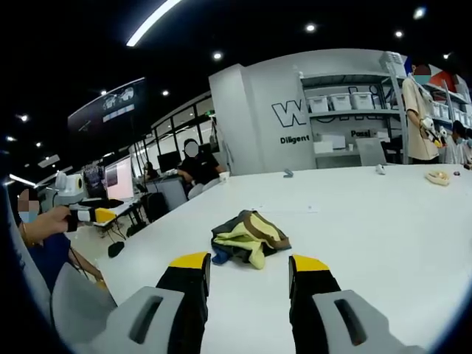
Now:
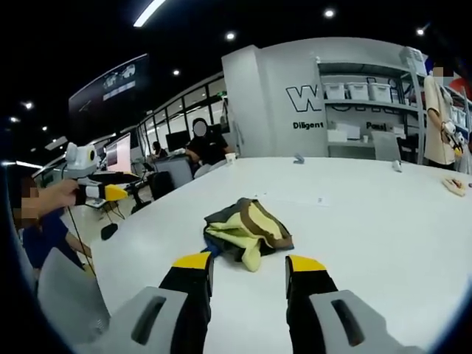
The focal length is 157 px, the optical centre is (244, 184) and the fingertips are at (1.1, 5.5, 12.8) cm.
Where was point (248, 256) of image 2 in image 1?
[254, 256]
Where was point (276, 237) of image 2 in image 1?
[276, 239]
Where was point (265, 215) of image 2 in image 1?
[264, 222]
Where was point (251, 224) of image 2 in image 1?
[254, 230]
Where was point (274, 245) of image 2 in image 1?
[275, 246]
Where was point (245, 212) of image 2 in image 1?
[247, 221]
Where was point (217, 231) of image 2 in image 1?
[225, 240]
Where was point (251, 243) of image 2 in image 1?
[256, 246]
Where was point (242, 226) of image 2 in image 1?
[247, 232]
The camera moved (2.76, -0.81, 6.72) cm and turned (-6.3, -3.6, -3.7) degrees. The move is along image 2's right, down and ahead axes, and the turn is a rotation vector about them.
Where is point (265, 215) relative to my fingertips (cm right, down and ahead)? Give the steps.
Same point in image 1: (264, 222)
Lens distortion: small
Without the rotation = (264, 222) rotated by (6.3, 3.6, 3.7) degrees = (272, 206)
Shift in y = 206 - 215 = -9 px, too small to triangulate
Depth ≈ 33.3 cm
Right of the camera = (x - centre x) * depth / focal length = (265 - 244) * 33.3 / 157 = 4.5 cm
Down from the camera = (y - centre y) * depth / focal length = (215 - 184) * 33.3 / 157 = 6.6 cm
From the fingertips = (right, down, depth) - fingertips = (4.5, 6.6, 33.3) - (1.1, 5.5, 12.8) = (3.4, 1.1, 20.5) cm
Would closing now pinch that exact spot? no
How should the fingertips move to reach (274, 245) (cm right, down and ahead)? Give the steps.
Same point in image 1: (275, 246)
Lens distortion: small
Without the rotation = (275, 246) rotated by (6.3, 3.6, 3.7) degrees = (281, 230)
Shift in y = 230 - 245 = -15 px
Pixels from centre = 230 - 184 = 46 px
Depth = (focal length * move down - pixels from centre * move ahead) / shift = (157 * (-0.81) - 46 * 6.72) / (-15) = (-127.17 - 309.12) / (-15) = -436.29 / (-15) = 29.1 cm
Right of the camera ≈ 6.0 cm
Down from the camera ≈ 12.2 cm
From the fingertips = (right, down, depth) - fingertips = (6.0, 12.2, 29.1) - (1.1, 5.5, 12.8) = (4.9, 6.7, 16.3) cm
Would closing now pinch that exact spot? no
